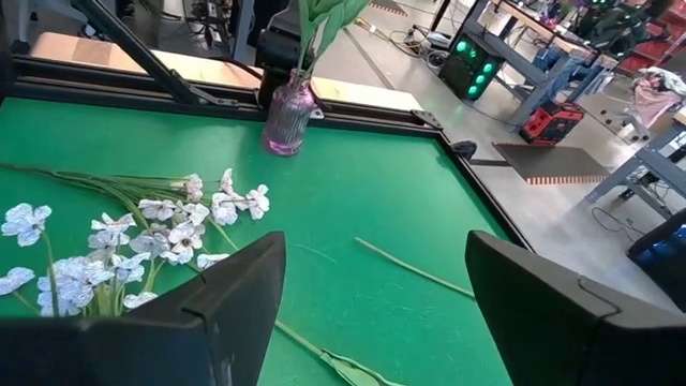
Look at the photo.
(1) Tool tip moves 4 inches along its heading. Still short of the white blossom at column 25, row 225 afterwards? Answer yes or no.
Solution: Yes.
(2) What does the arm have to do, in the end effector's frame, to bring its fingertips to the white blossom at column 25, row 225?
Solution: Left by 10.6 inches, down by 2.7 inches and forward by 6.1 inches.
